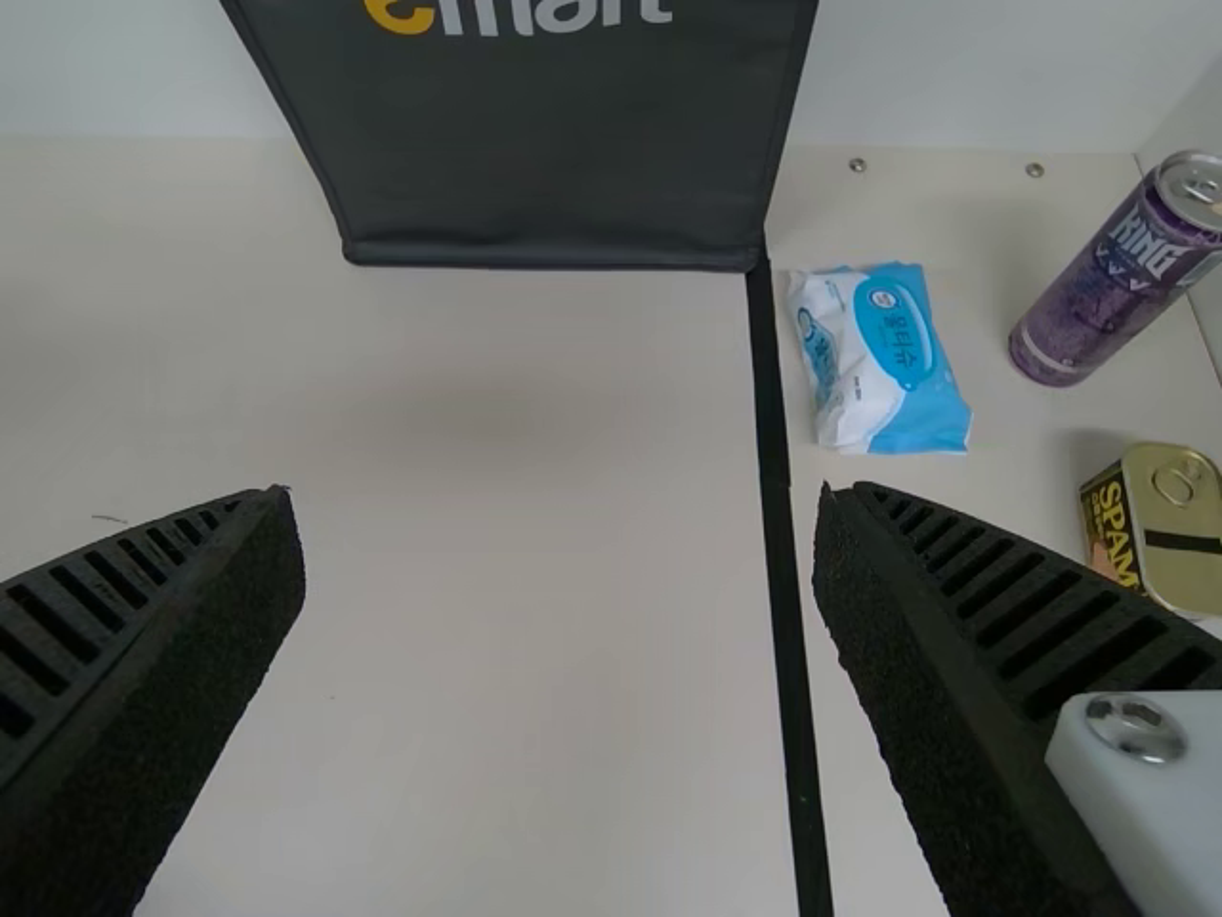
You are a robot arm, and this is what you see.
Query: From this photo, how wide is the wipes pack @ 883,360? Answer in cm. Roughly is fine.
Result: 8 centimeters
Query: What distance is there between the purple can @ 1117,277 and the wipes pack @ 883,360? Answer in cm. Roughly is fine.
Result: 13 centimeters
Query: From end to end, how long is the wipes pack @ 883,360? Answer in cm. Roughly is fine.
Result: 12 centimeters
